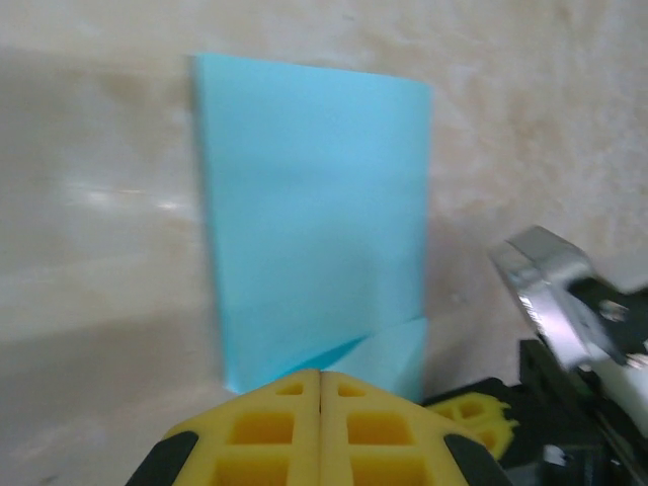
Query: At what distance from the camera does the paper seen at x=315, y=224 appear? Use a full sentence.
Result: The paper seen at x=315, y=224 has a depth from the camera of 14.2 cm.
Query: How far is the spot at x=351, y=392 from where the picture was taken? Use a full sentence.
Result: In camera coordinates, the spot at x=351, y=392 has a depth of 8.1 cm.
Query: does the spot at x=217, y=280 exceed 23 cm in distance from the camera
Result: No.
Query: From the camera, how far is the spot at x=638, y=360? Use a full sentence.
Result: Looking through the camera, the spot at x=638, y=360 is about 11.8 cm away.
